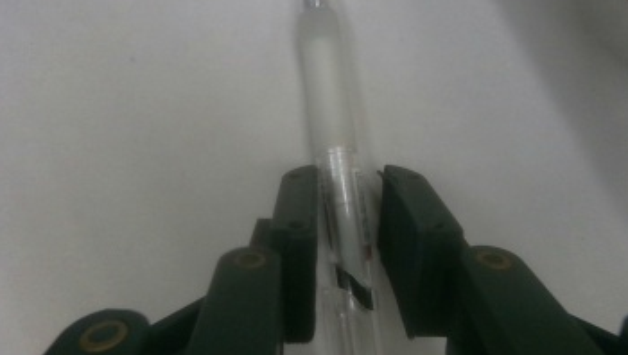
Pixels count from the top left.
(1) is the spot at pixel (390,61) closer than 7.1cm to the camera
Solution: No.
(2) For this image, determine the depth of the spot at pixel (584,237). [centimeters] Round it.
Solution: 11cm.
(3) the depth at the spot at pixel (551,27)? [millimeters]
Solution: 113mm.
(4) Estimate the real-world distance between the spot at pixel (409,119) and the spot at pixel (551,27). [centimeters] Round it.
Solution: 5cm.
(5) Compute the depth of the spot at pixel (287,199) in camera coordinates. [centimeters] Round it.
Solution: 8cm.
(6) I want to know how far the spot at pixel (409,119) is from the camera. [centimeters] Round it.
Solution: 11cm.
